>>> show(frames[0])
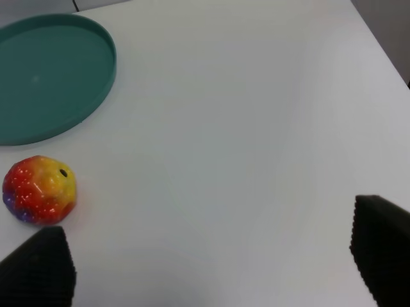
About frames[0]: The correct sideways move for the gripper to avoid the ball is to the right.
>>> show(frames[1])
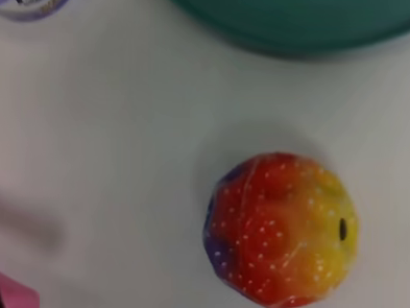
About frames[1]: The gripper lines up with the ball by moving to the right.
